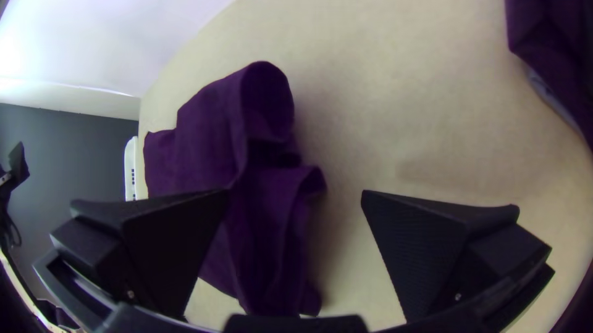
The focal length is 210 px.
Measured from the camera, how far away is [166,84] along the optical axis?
0.404m

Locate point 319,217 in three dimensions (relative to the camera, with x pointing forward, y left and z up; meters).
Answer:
(0.158, -0.018, -0.059)

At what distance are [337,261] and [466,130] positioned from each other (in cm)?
13.2

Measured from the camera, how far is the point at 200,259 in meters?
0.071

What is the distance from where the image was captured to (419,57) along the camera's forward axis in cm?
12.0

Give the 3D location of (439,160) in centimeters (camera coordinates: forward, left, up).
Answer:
(11.1, -8.9, -1.2)

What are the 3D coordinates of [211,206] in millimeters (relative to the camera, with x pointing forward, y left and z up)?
(84, 37, -28)

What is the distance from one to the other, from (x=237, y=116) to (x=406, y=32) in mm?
131

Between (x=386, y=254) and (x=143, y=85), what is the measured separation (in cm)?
100.9

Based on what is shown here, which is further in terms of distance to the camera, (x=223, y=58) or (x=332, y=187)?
(x=223, y=58)

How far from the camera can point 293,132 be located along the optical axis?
0.179 m

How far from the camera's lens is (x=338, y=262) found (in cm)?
14.4

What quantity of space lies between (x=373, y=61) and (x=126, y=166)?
1.117 m

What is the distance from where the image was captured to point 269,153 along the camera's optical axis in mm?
141

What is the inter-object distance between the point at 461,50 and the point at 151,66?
83.8 cm

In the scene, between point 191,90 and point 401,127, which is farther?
point 191,90

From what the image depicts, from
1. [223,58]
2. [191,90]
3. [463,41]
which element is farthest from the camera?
[191,90]

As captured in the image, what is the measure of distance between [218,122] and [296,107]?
0.074m

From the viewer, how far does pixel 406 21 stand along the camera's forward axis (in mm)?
125

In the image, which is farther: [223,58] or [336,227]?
[223,58]

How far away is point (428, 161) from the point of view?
4.54 inches

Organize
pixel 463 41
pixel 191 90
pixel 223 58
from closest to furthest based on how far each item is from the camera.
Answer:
1. pixel 463 41
2. pixel 223 58
3. pixel 191 90

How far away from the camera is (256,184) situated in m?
0.129
